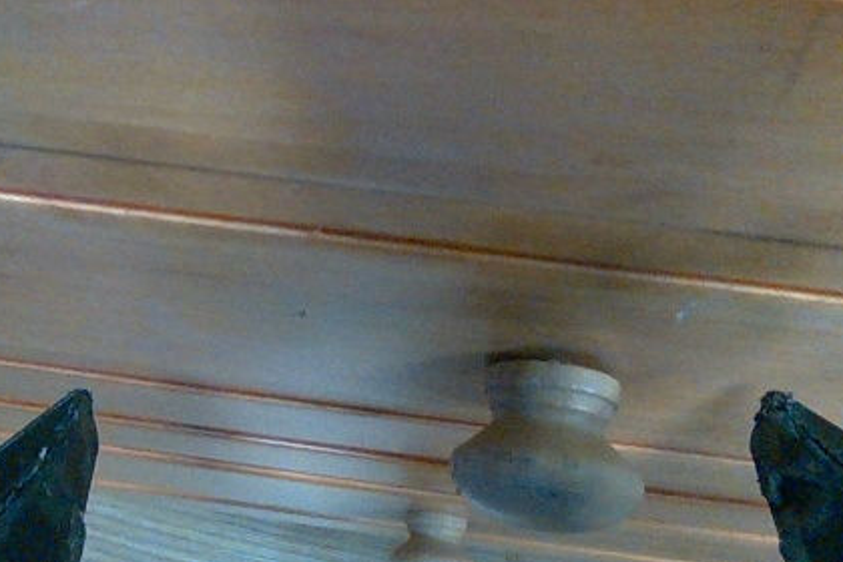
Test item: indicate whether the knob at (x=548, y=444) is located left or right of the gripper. right
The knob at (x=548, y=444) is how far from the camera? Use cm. 9.8
